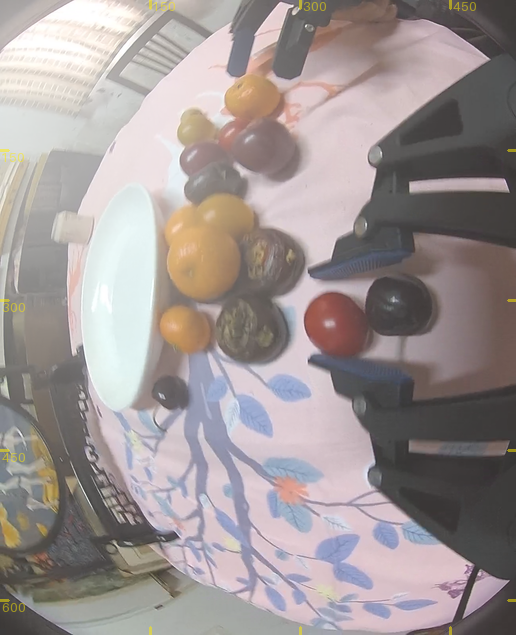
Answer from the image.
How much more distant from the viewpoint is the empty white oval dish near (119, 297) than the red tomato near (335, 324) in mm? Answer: 175
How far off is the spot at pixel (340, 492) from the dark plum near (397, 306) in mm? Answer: 116
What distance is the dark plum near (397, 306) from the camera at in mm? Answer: 79
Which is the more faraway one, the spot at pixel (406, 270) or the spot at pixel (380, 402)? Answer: spot at pixel (406, 270)
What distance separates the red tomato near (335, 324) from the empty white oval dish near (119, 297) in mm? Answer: 269
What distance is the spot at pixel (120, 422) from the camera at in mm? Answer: 295
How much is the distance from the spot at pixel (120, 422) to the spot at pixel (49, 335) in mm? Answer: 920
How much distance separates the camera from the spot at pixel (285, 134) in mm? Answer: 116
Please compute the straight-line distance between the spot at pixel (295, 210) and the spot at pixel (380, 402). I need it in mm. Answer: 114
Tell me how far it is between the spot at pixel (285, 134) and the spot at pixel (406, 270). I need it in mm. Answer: 104
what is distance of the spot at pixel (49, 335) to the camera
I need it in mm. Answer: 836
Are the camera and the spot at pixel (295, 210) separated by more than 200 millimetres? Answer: No
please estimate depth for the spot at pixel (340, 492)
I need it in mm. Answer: 114
